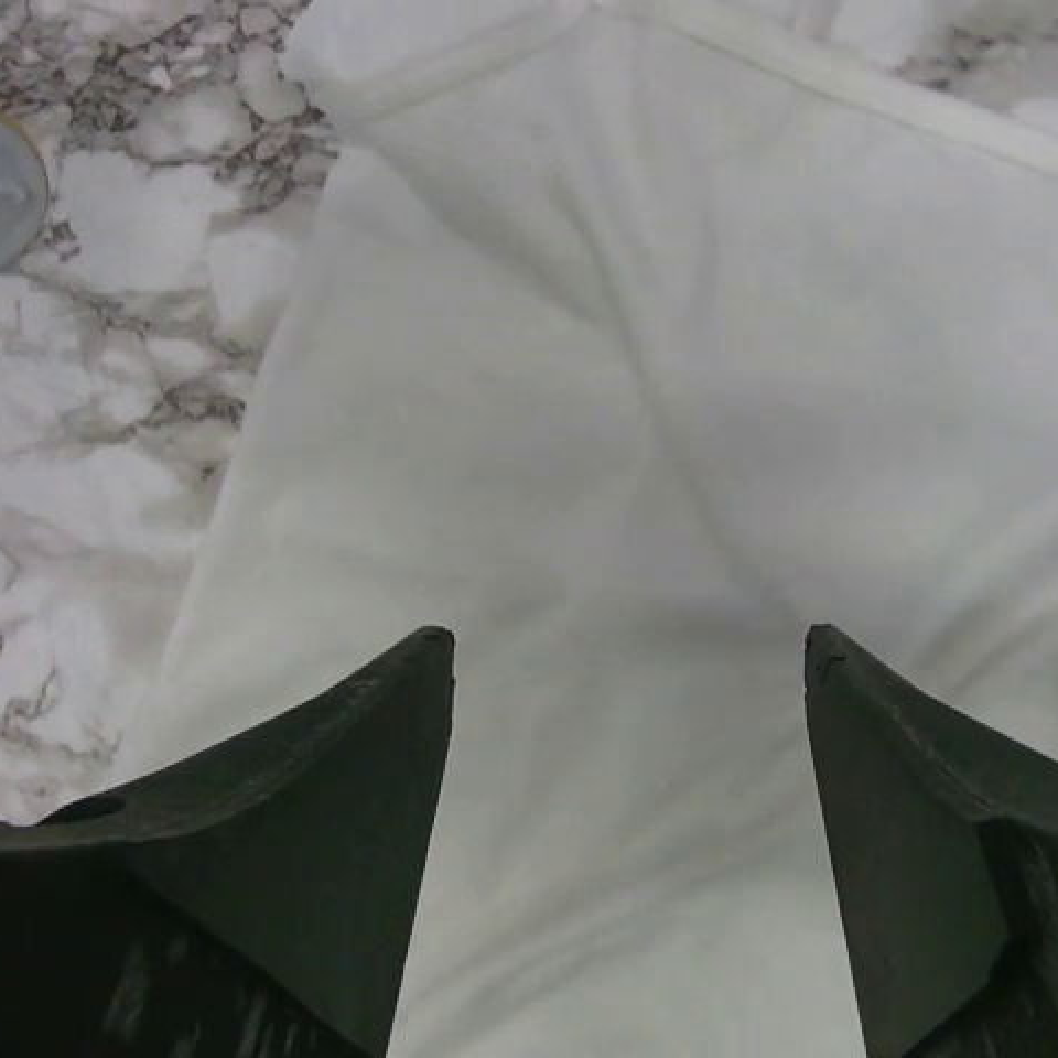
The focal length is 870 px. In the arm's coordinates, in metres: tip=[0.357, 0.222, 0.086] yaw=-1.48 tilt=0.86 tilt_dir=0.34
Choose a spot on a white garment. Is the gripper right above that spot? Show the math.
White garment: at (702, 340)
Going straight down, the gripper lands at: (714, 598)
Offset right in the picture ≈ -0.002 m
Offset up in the picture ≈ 0.062 m
Picture right, in the arm's axes = (cos(yaw), sin(yaw)) = (cos(-1.48), sin(-1.48)) = (0.091, -0.996)
Picture up, in the arm's axes = (-sin(yaw), cos(yaw)) = (0.996, 0.091)
Move = offset right × picture right + offset up × picture up = -0.002 × (0.091, -0.996) + 0.062 × (0.996, 0.091) = (0.062, 0.008) m
Target = tip + move = (0.357, 0.222) + (0.062, 0.008) = (0.419, 0.230) m
Length of the move = √(0.062² + 0.008²) = 0.063 m
Lined up (within 0.02 m)? 0.063 ≥ 0.02, so no
